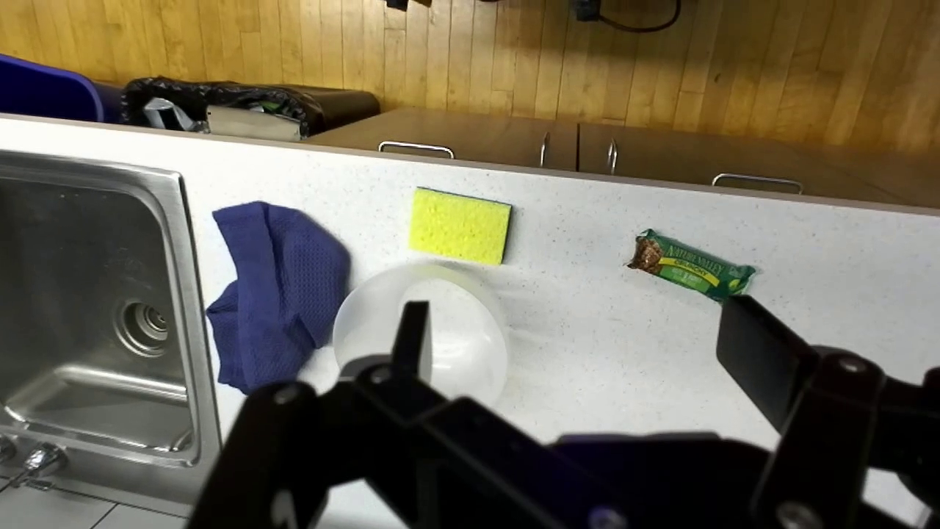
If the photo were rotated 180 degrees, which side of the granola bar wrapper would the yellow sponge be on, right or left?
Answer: right
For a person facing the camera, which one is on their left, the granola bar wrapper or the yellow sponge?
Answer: the granola bar wrapper
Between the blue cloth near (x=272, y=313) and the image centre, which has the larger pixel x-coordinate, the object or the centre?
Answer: the centre
